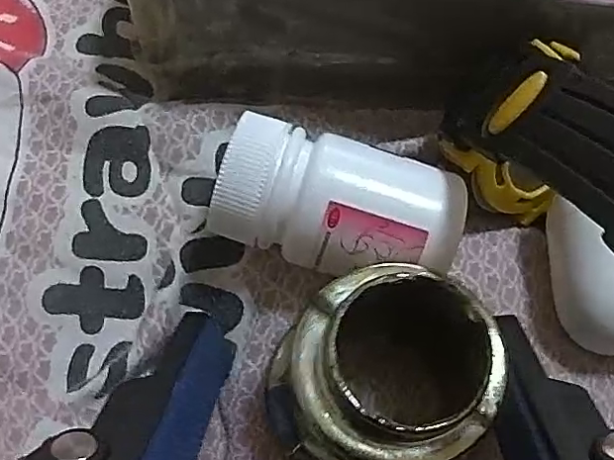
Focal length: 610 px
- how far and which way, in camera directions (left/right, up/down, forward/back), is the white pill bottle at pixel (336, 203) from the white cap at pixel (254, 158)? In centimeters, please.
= 1.5 right / 0.8 down / 0.1 back
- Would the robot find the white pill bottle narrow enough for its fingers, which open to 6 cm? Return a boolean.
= true
